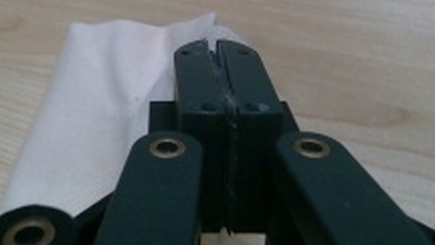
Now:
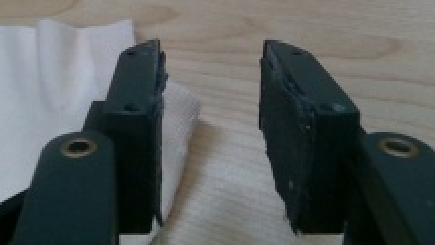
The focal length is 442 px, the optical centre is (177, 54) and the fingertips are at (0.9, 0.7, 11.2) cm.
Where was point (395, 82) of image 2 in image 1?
[405, 152]
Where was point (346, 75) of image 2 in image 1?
[358, 142]
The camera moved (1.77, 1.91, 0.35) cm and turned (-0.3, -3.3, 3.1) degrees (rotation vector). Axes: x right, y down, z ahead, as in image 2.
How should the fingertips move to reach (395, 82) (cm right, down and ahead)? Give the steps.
In image 1: (405, 152)
Lens distortion: small
Corrected for the turn = (405, 152) rotated by (0.3, 3.3, -3.1) degrees = (443, 139)
Disparity in y = 139 - 82 = 57 px
Pixels from centre = 139 - 54 = 85 px
Depth = (focal length · move down - pixels from centre · move ahead) / disparity = (442 · 1.91 - 85 · 0.35) / 57 = (844.22 - 29.75) / 57 = 814.47 / 57 = 14.3 cm
Right of the camera = (x - centre x) · depth / focal length = (395 - 177) · 14.3 / 442 = 7.1 cm
Down from the camera = (y - centre y) · depth / focal length = (82 - 54) · 14.3 / 442 = 0.9 cm
From the fingertips = (right, down, depth) - fingertips = (7.1, 0.9, 14.3) - (0.9, 0.7, 11.2) = (6.2, 0.2, 3.1) cm
Between the fingers? no
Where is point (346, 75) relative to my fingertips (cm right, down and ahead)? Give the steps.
In image 1: (358, 142)
Lens distortion: small
Corrected for the turn = (358, 142) rotated by (0.3, 3.3, -3.1) degrees = (393, 131)
Disparity in y = 131 - 75 = 56 px
Pixels from centre = 131 - 54 = 77 px
Depth = (focal length · move down - pixels from centre · move ahead) / disparity = (442 · 1.91 - 77 · 0.35) / 56 = (844.22 - 26.95) / 56 = 817.27 / 56 = 14.6 cm
Right of the camera = (x - centre x) · depth / focal length = (346 - 177) · 14.6 / 442 = 5.6 cm
Down from the camera = (y - centre y) · depth / focal length = (75 - 54) · 14.6 / 442 = 0.7 cm
From the fingertips = (right, down, depth) - fingertips = (5.6, 0.7, 14.6) - (0.9, 0.7, 11.2) = (4.7, 0.0, 3.4) cm
Between the fingers? no
